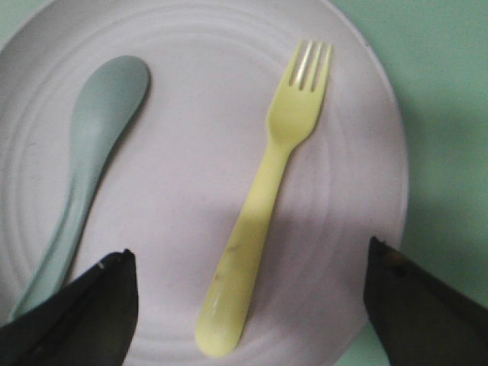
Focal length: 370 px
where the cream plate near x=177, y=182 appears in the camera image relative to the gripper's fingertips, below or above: Above.
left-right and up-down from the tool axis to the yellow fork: 2.3 cm right; 3.3 cm up.
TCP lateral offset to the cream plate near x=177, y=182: 3.8 cm left.
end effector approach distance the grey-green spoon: 9.9 cm.
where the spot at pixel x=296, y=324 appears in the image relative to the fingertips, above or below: Below.
